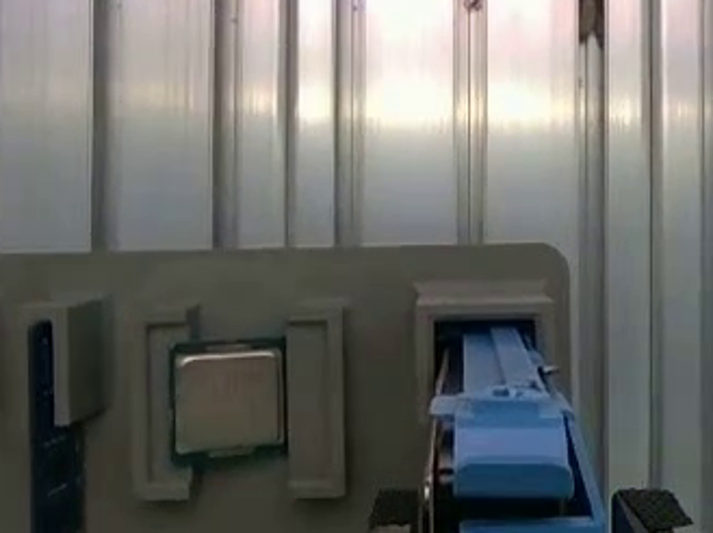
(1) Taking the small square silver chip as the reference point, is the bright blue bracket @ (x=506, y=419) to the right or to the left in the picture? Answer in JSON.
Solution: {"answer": "right"}
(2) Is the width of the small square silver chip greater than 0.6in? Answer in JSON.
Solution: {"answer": true}
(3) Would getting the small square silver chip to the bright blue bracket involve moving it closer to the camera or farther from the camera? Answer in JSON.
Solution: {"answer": "closer"}
